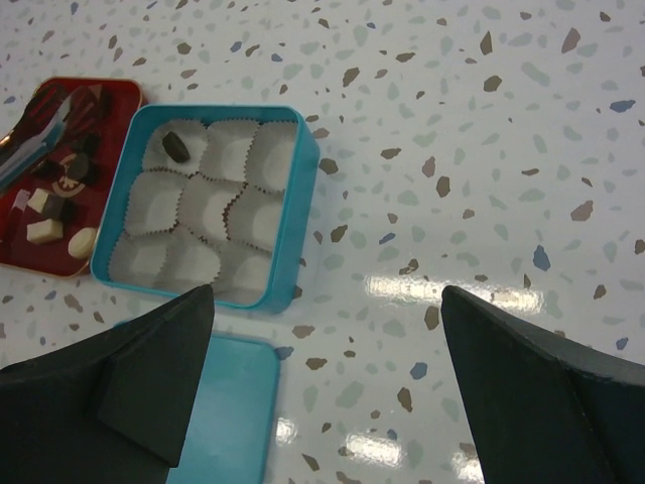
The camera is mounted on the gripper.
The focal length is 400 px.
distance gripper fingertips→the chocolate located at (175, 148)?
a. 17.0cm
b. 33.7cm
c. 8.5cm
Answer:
b
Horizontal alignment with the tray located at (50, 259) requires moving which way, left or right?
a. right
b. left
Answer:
b
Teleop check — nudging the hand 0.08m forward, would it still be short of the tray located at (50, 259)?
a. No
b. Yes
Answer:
b
